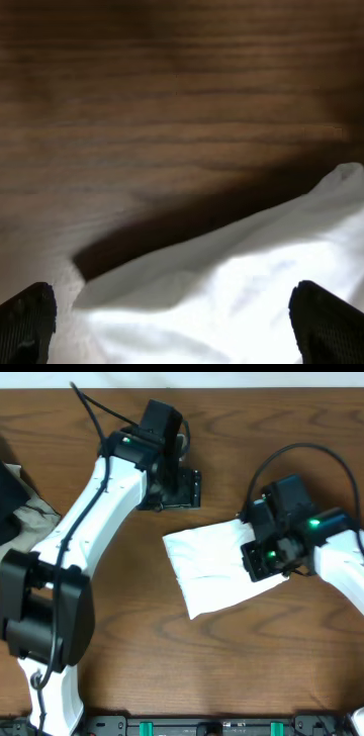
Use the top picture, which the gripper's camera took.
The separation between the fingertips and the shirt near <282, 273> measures 10.2 cm.
